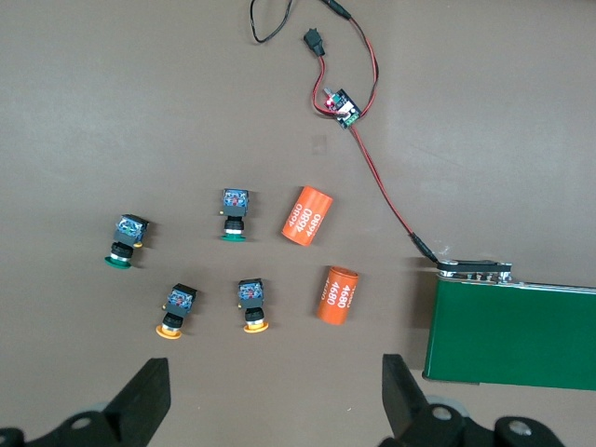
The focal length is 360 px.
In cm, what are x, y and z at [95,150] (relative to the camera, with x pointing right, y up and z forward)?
(-30.9, 11.6, 53.9)

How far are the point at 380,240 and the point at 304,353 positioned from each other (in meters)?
0.222

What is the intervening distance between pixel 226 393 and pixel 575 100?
0.718 meters

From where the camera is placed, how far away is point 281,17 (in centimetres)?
52.1

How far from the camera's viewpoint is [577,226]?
1.876ft

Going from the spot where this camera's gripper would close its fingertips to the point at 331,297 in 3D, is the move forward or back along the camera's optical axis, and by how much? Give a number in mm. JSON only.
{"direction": "forward", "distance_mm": 373}

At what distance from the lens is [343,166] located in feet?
1.811

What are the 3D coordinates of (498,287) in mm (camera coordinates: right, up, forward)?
(281, -85, 509)

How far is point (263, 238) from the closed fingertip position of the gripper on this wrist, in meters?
0.407

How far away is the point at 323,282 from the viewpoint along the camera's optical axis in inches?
22.72

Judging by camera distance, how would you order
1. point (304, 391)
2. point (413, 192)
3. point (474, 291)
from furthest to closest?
point (304, 391)
point (413, 192)
point (474, 291)

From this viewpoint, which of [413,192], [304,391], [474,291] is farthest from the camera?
[304,391]

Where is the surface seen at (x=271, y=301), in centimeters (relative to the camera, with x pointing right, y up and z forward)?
(-4.7, -11.8, 58.0)

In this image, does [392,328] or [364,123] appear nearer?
[364,123]

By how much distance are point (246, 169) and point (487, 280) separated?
389 millimetres

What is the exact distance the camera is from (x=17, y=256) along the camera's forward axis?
1.827 feet

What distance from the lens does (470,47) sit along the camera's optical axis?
1.742 feet

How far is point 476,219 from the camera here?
56.6 cm

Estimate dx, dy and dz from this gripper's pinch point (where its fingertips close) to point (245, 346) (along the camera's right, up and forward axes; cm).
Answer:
(-8.0, -13.3, 42.4)

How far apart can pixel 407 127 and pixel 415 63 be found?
9.2 centimetres

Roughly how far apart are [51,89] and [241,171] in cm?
30.1

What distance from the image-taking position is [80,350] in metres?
0.580

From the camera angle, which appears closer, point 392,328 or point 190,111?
point 190,111

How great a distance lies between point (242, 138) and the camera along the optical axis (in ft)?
1.780

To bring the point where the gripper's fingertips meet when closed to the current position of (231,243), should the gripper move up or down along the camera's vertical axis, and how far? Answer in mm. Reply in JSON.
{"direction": "up", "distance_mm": 37}

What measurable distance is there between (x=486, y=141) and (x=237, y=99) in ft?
1.257

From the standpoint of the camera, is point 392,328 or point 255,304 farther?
point 392,328
